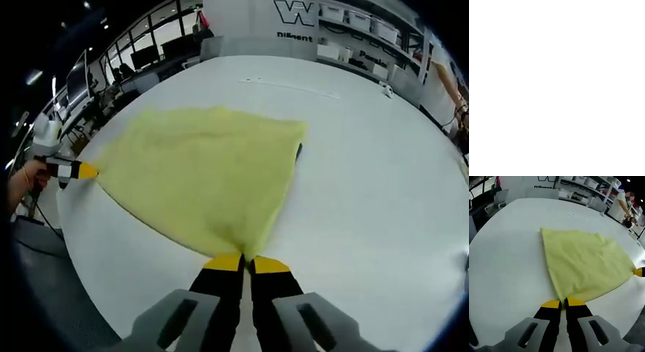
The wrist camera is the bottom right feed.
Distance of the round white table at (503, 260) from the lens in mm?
144
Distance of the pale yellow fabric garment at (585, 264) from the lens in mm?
163
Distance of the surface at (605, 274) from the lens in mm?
157
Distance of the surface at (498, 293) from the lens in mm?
104
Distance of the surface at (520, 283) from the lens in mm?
126
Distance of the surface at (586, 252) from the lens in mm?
189
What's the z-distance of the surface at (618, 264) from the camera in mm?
195
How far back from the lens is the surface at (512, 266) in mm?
141
